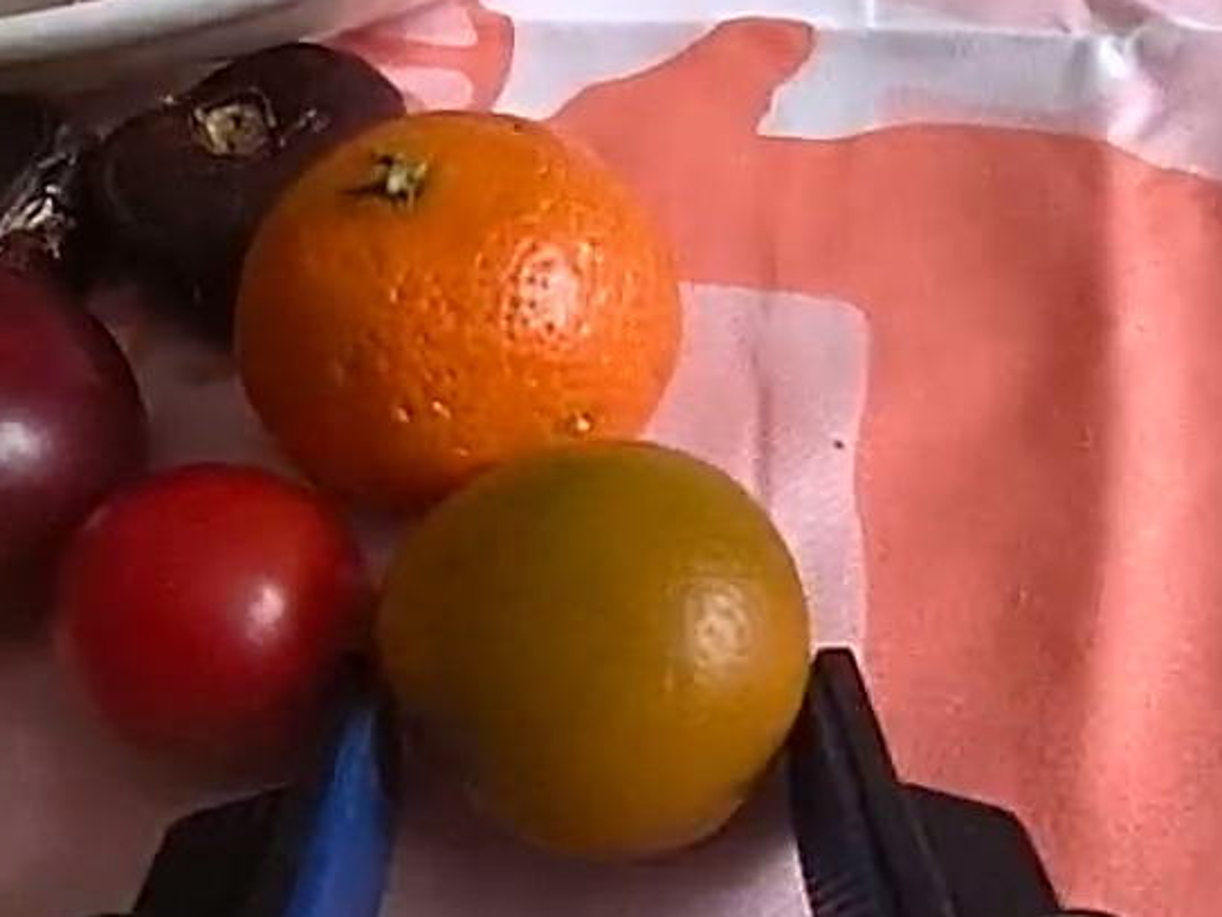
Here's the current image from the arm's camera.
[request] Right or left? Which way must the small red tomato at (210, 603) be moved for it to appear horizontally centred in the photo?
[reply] right
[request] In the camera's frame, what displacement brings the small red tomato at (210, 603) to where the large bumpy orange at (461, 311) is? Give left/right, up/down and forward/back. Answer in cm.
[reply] right by 2.2; up by 2.6; forward by 0.6
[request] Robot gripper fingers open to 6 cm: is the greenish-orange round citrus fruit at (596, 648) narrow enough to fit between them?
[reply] yes
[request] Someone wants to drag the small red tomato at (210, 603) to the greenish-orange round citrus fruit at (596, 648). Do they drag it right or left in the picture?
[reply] right
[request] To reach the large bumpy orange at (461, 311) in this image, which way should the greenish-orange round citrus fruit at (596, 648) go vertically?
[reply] up
